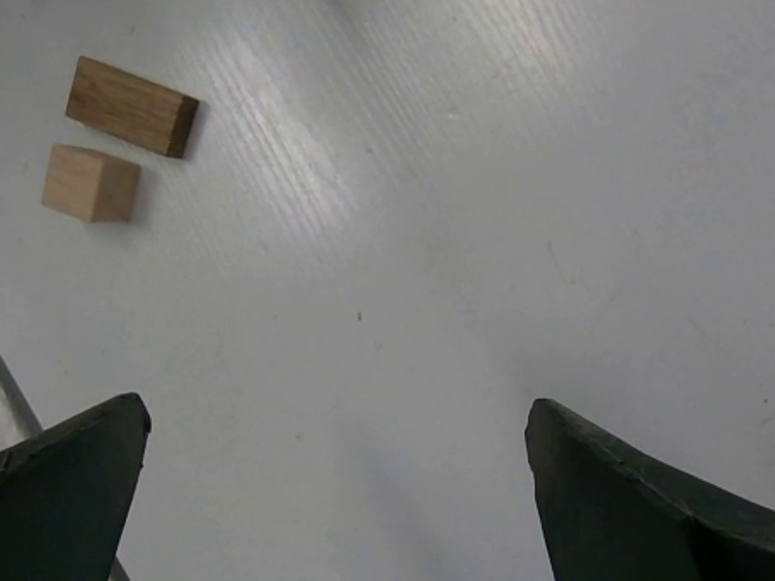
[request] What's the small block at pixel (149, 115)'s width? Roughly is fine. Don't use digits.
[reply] Three centimetres
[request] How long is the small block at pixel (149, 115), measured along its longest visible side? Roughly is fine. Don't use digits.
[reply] Six centimetres
